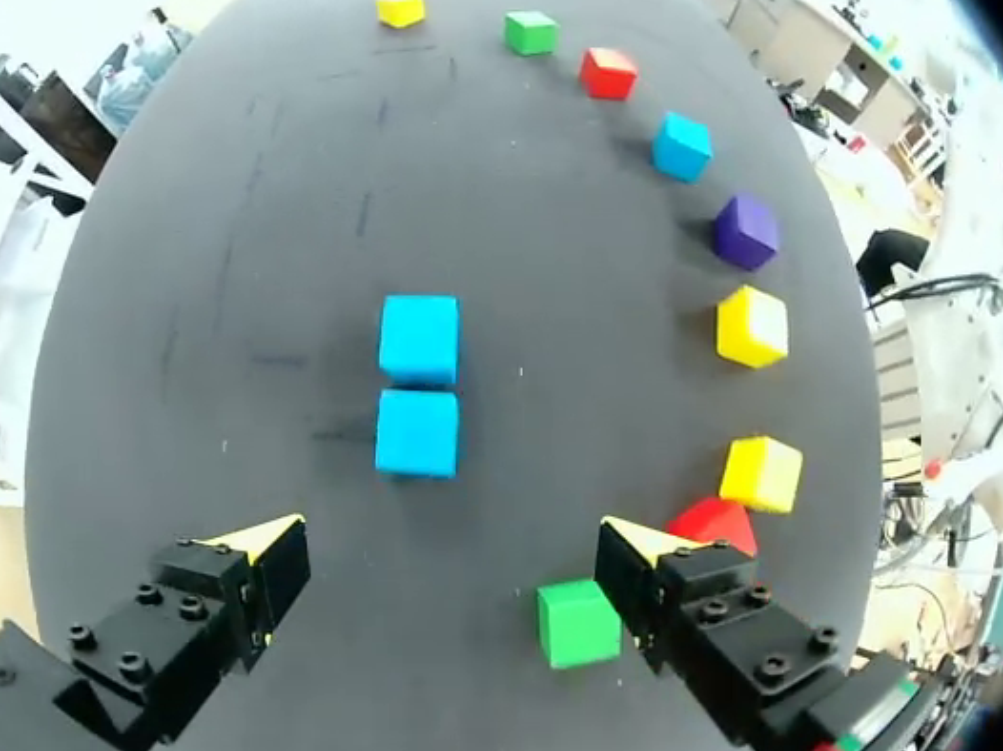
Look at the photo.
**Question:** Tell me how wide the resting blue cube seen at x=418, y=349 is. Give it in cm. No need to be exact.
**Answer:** 3 centimeters

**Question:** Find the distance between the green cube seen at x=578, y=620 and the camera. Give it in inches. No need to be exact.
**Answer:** 5 inches

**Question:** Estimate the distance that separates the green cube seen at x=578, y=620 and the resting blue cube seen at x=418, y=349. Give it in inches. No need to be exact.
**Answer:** 5 inches

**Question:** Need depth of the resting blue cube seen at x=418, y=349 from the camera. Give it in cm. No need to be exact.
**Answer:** 16 centimeters

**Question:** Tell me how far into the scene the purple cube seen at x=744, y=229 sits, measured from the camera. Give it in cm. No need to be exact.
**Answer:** 17 centimeters

